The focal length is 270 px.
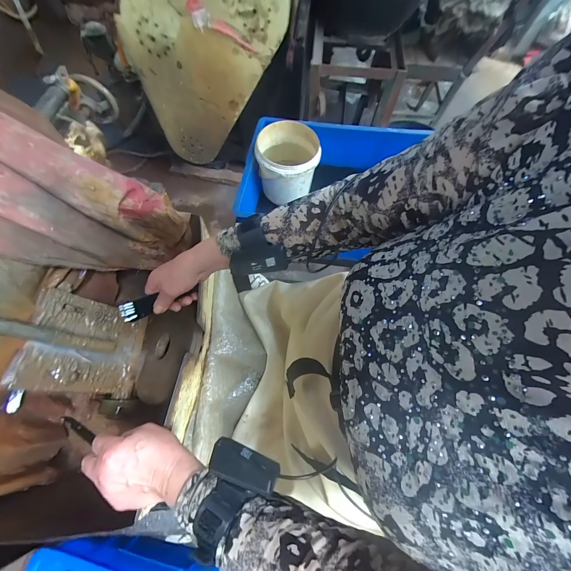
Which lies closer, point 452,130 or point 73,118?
point 452,130

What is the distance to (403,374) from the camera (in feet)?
0.602

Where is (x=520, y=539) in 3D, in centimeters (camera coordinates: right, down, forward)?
(11.1, 12.0, 12.7)

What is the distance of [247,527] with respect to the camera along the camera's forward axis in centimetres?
24.4

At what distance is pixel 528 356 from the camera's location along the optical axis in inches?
5.45

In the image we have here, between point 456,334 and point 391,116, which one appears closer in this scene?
point 456,334

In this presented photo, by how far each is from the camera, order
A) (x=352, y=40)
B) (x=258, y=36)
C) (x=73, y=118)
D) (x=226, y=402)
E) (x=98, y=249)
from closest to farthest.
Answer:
(x=98, y=249) < (x=226, y=402) < (x=73, y=118) < (x=258, y=36) < (x=352, y=40)

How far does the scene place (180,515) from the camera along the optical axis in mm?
269

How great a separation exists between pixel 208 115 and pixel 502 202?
1.323m

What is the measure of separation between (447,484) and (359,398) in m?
0.068

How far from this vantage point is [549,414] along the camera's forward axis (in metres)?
0.128

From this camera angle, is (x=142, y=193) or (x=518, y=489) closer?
(x=518, y=489)

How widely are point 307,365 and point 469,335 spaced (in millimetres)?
190

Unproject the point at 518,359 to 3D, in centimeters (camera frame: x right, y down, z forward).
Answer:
(12.3, 3.9, 14.1)

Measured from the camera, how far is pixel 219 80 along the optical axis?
45.36 inches

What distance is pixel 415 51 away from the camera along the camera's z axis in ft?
5.571

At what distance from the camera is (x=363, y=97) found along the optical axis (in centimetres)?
197.6

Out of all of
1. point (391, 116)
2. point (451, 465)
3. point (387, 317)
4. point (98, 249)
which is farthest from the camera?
point (391, 116)

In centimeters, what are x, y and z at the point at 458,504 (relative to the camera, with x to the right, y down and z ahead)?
(9.3, 11.7, 14.4)

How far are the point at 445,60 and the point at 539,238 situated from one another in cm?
197.1

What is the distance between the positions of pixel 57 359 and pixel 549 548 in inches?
22.17

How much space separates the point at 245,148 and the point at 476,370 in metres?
1.701

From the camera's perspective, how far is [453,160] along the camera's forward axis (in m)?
0.202
